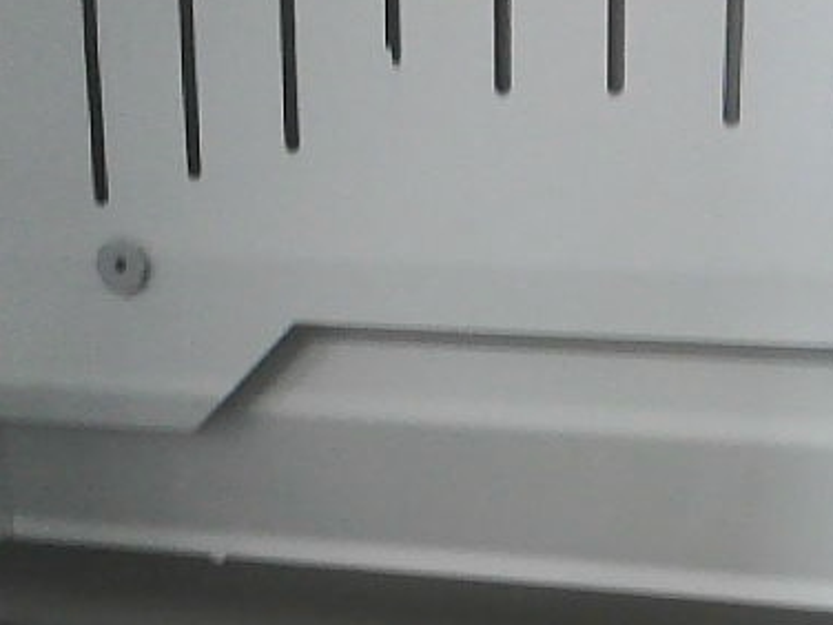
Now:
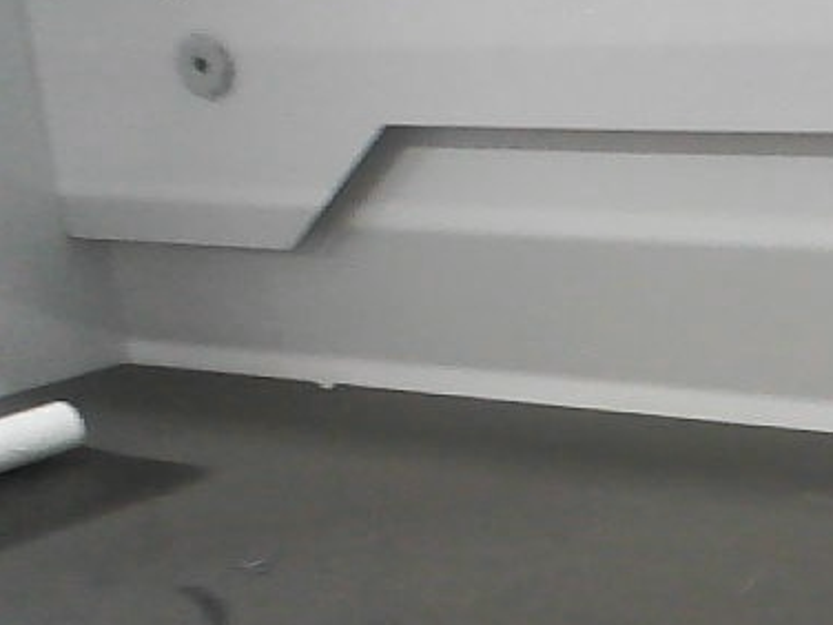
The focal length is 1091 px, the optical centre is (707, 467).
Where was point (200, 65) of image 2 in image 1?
[119, 266]
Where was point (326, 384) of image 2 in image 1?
[218, 559]
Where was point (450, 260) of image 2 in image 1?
[350, 444]
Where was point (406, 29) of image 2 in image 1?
[321, 242]
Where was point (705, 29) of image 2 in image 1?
[592, 253]
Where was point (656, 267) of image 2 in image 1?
[545, 452]
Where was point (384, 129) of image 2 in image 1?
[291, 327]
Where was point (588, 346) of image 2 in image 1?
[479, 523]
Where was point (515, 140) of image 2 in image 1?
[417, 339]
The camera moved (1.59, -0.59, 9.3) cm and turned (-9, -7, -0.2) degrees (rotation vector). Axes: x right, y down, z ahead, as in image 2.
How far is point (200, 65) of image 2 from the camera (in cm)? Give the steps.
Match in image 1: (119, 266)
Lens distortion: small
Without the rotation = (119, 266) rotated by (9, 7, 0.2) degrees = (262, 97)
Disparity in x = 262 - 200 = 62 px
Pixels from centre = 262 - 707 = -445 px
Depth = (focal length * move right - pixels from centre * move ahead) / disparity = (1091 * 1.59 - (-445) * 9.3) / 62 = (1734.69 - (-4138.5)) / 62 = 5873.19 / 62 = 94.7 cm
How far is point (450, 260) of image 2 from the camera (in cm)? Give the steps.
Match in image 1: (350, 444)
Lens distortion: small
Without the rotation = (350, 444) rotated by (9, 7, 0.2) degrees = (489, 273)
Disparity in x = 489 - 450 = 39 px
Pixels from centre = 489 - 707 = -218 px
Depth = (focal length * move right - pixels from centre * move ahead) / disparity = (1091 * 1.59 - (-218) * 9.3) / 39 = (1734.69 - (-2027.4)) / 39 = 3762.09 / 39 = 96.5 cm
